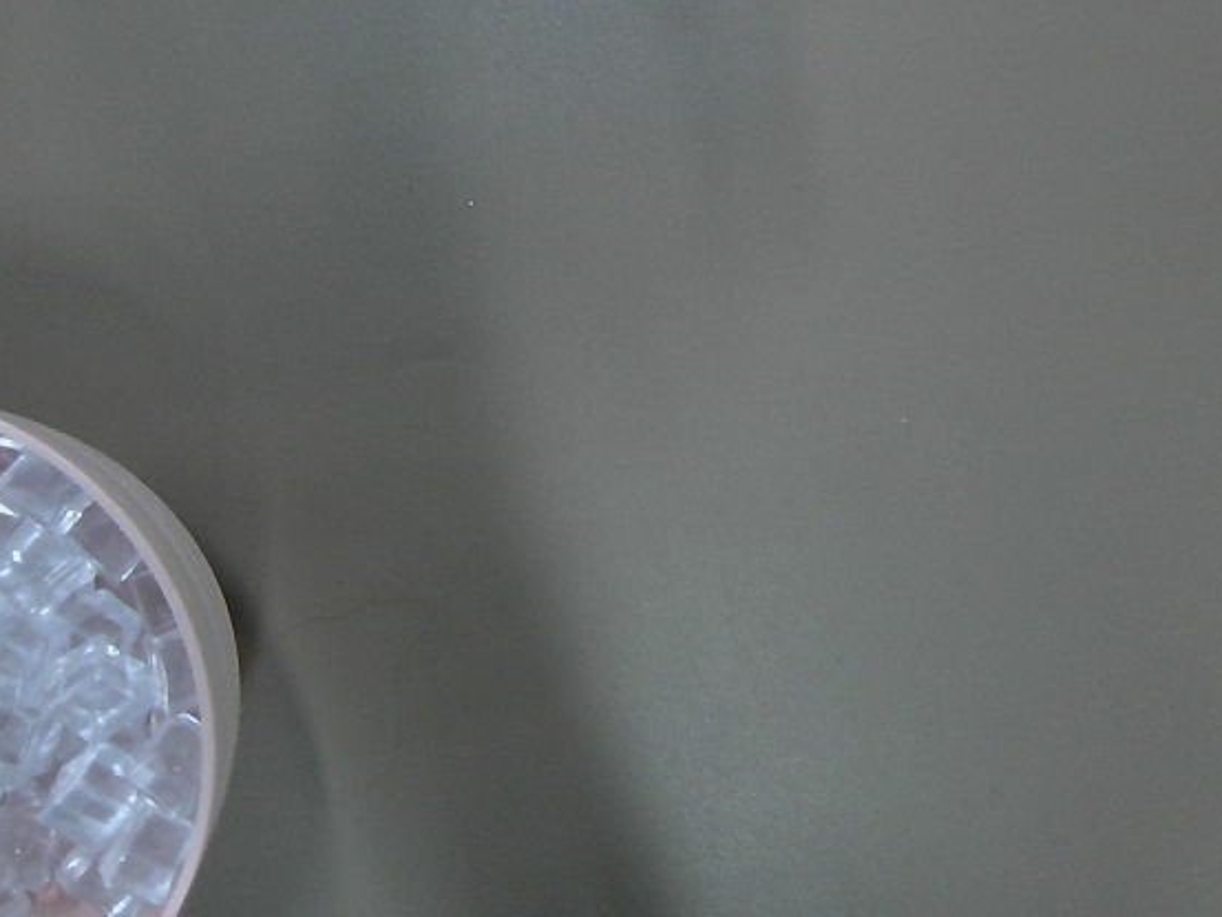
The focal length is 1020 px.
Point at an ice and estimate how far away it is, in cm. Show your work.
Pixel: (93, 794)
Edge pixels: (64, 834), (123, 751)
Size in pixels = √((123 - 64)² + (834 - 751)²) = 102 px
True size ≈ 3.2 cm
Depth = focal length · true size / size in pixels = 1020 · 3.2 / 102 = 32.0 cm
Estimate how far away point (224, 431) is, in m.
0.38
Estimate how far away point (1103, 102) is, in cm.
36.2
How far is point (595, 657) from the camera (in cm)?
37.5
